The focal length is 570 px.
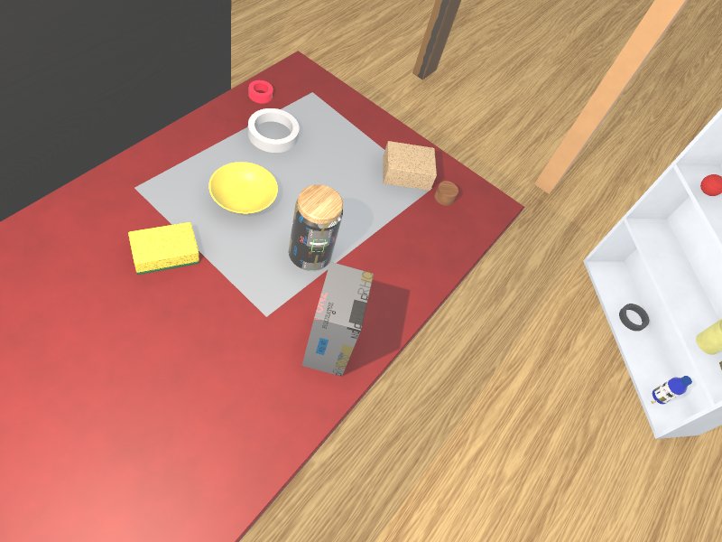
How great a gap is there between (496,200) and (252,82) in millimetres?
570

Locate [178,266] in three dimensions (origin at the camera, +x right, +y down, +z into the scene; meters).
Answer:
(-0.303, -0.008, 0.949)

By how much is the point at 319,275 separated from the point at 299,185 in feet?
0.68

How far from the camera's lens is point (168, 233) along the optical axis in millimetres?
945

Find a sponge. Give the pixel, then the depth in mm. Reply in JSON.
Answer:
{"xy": [163, 247], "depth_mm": 928}

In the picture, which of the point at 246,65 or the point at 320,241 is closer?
the point at 320,241

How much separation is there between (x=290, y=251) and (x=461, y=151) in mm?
1623

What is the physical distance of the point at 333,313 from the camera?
2.554ft

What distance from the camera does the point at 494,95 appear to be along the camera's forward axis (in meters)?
2.70

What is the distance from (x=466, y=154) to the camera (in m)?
2.43

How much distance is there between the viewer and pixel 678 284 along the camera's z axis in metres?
1.86

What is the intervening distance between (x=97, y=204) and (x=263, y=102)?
410 millimetres

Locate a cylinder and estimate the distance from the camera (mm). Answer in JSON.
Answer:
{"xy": [446, 192], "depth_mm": 1130}

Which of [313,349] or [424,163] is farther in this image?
[424,163]

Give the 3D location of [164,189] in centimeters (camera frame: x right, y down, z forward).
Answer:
(-35.6, -14.8, 103.6)

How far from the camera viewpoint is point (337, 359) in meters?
0.86

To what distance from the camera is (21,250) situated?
0.92m

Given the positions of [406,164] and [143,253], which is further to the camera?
[406,164]

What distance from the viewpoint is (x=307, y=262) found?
3.189ft
